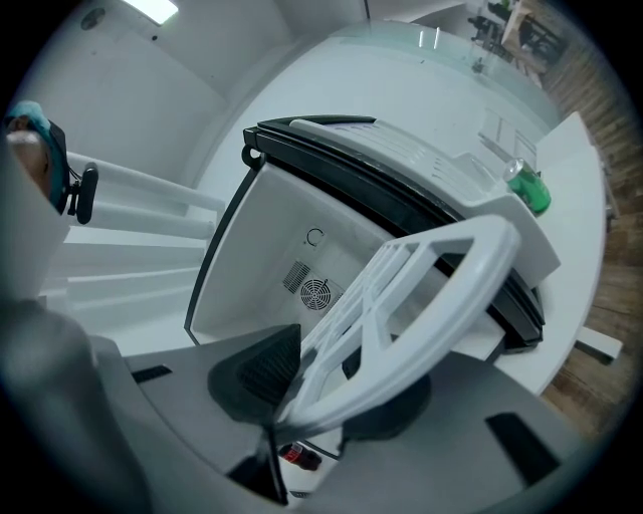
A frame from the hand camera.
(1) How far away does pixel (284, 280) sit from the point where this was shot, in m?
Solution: Approx. 0.416 m.
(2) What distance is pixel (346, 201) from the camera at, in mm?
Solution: Approx. 167 mm.
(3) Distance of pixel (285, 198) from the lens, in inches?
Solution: Approx. 10.9 in.
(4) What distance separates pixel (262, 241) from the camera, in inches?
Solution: Approx. 12.0 in.
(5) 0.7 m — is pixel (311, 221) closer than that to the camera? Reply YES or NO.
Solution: YES.
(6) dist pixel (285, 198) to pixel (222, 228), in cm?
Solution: Approx. 12.6 cm.
